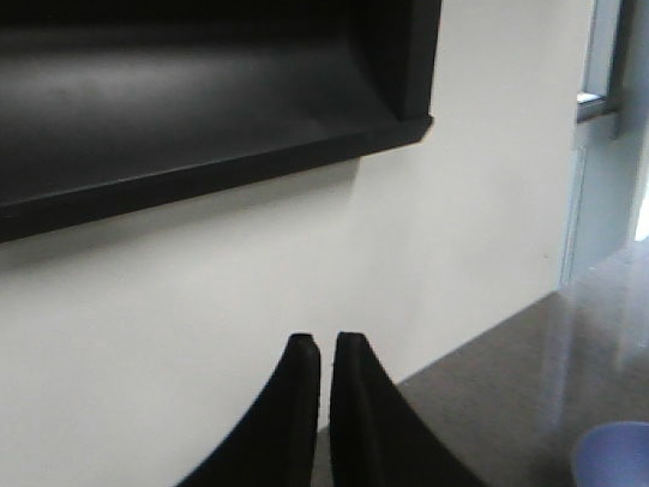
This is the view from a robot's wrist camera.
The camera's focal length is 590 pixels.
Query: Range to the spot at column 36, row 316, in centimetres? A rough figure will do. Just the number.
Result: 38
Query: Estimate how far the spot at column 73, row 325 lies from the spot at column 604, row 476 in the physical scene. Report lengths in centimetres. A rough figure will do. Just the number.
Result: 45
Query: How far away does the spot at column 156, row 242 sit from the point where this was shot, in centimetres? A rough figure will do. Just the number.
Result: 42
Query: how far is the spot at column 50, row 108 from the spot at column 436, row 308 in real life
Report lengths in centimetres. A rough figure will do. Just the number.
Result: 49
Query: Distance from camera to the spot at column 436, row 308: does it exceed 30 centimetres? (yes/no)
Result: yes
